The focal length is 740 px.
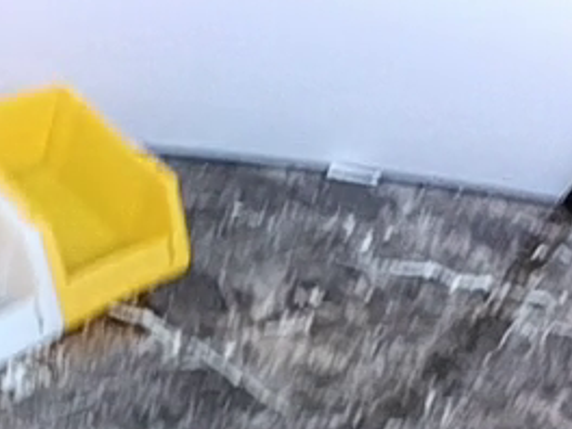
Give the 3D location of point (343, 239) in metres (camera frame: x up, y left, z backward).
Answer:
(-0.023, -0.054, -0.697)

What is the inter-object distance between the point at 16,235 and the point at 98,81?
24.1 cm

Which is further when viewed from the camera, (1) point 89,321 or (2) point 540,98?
(2) point 540,98

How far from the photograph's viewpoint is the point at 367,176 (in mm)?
795

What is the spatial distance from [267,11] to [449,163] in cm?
33.2

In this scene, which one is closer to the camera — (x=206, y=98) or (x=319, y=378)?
(x=319, y=378)

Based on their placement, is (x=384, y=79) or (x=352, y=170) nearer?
(x=384, y=79)

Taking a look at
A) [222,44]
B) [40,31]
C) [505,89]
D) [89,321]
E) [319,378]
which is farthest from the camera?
[505,89]

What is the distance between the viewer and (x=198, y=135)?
0.730 meters

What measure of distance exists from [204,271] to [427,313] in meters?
0.212

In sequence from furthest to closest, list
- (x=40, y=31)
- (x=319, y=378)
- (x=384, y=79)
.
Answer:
(x=384, y=79) > (x=40, y=31) > (x=319, y=378)

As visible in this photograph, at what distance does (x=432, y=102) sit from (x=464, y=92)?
0.135 feet

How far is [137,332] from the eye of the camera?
51.9 centimetres

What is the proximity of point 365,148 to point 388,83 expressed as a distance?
88 millimetres

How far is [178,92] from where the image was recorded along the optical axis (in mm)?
687

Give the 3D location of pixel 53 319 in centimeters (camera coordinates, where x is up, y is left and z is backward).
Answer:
(-6.4, 14.8, -45.4)

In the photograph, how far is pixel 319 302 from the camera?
2.027ft

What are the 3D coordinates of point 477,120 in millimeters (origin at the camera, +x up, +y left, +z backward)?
(112, -220, -840)

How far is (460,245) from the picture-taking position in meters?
0.768

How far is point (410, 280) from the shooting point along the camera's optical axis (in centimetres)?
69.0

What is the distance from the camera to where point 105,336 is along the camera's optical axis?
50.6 centimetres

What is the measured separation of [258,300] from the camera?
0.593m

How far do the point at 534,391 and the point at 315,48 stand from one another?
1.244 ft
